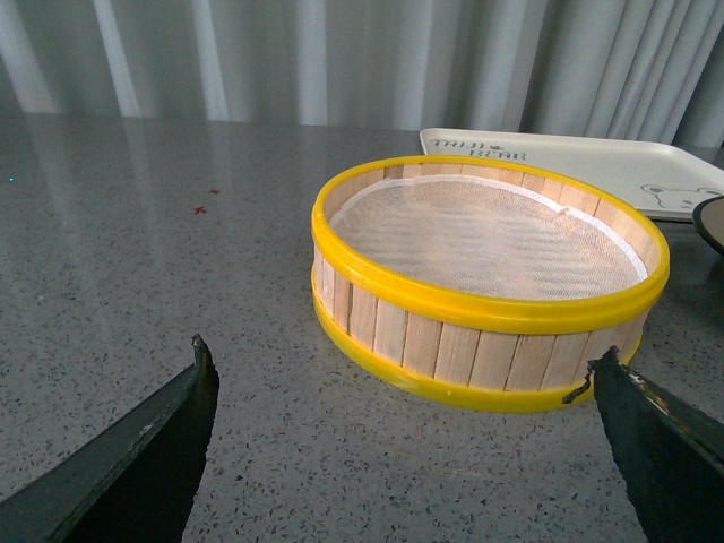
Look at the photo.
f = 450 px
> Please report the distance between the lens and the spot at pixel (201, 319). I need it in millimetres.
288 mm.
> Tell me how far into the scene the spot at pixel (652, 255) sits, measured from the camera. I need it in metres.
0.270 m.
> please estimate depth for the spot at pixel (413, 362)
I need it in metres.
0.233 m.
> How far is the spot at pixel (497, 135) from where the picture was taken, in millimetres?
693 mm.
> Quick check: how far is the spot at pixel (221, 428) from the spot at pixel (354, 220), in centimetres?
17.9 cm.
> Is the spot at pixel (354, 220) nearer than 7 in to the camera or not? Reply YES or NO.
NO.
